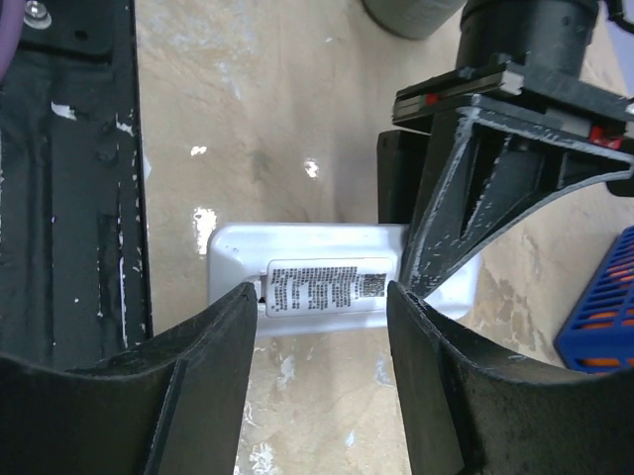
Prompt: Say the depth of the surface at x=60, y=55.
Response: Approximately 20.6 centimetres.

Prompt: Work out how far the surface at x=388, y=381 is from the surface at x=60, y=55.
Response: Approximately 27.4 centimetres.

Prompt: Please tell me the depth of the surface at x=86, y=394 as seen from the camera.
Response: Approximately 4.4 centimetres.

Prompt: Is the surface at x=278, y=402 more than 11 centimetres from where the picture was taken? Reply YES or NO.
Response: YES.

